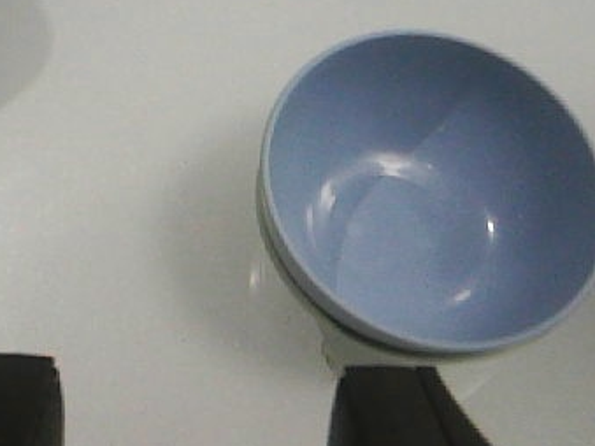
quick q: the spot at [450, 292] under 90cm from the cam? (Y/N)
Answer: Y
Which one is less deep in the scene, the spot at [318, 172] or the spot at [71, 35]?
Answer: spot at [318, 172]
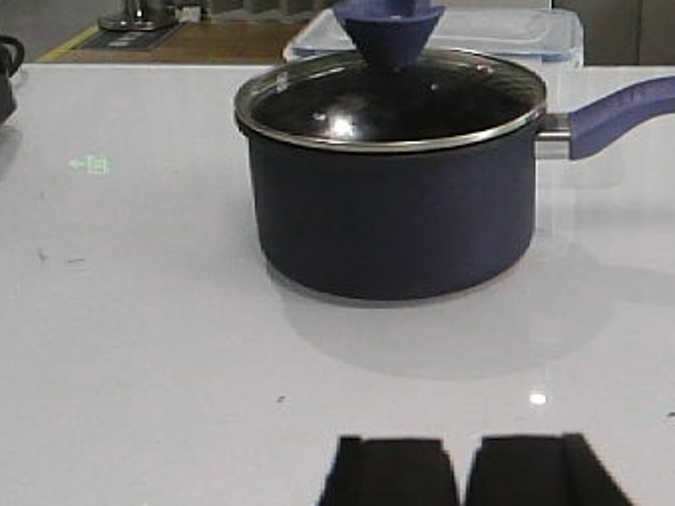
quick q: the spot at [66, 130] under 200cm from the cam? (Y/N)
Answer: Y
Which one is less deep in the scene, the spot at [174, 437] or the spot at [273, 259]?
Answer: spot at [174, 437]
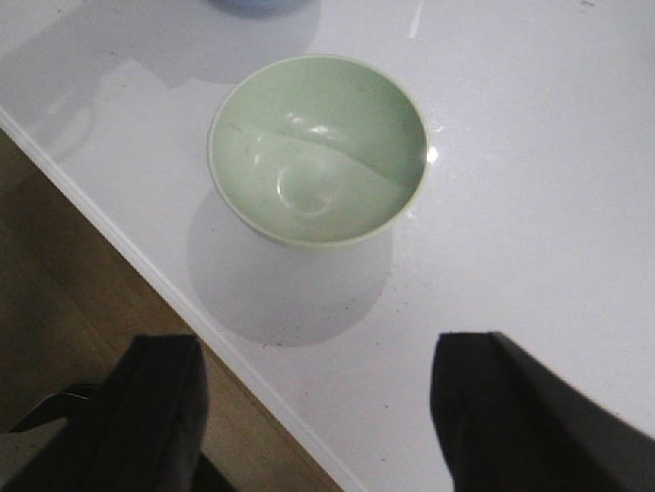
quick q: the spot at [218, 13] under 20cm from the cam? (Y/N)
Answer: N
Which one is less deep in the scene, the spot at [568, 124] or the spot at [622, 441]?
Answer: spot at [622, 441]
